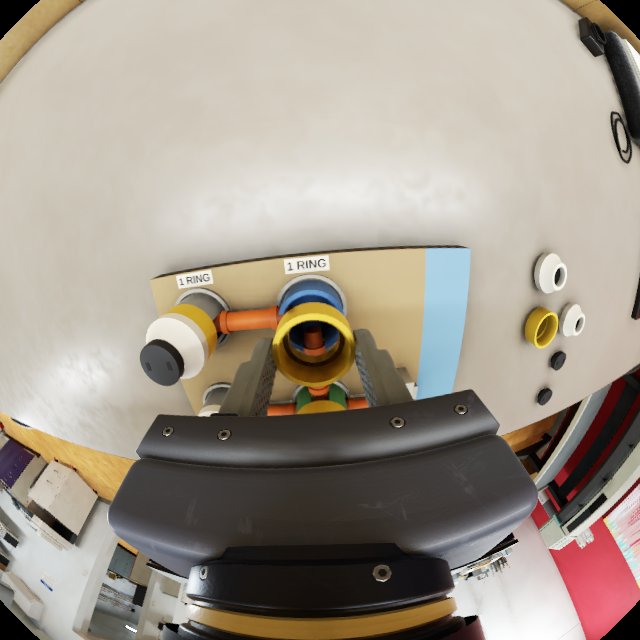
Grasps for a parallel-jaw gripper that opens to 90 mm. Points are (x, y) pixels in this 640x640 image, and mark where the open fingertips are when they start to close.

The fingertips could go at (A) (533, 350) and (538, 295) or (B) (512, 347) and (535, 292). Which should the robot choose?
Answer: A

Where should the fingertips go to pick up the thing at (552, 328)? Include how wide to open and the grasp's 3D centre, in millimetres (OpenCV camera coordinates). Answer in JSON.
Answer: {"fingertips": [[524, 347], [548, 300]], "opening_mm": 72, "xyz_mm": [284, 6, 252]}

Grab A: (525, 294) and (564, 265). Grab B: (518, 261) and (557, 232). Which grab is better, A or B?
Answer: A

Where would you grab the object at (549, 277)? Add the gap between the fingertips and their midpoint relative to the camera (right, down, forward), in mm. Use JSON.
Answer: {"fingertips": [[538, 298], [550, 243]], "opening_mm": 70, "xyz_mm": [275, -60, 224]}

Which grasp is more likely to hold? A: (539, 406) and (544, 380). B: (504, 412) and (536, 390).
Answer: A

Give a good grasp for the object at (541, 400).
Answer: [[532, 405], [551, 382]]

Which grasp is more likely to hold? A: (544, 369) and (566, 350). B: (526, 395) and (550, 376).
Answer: A

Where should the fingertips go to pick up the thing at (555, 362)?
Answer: [[546, 372], [563, 343]]

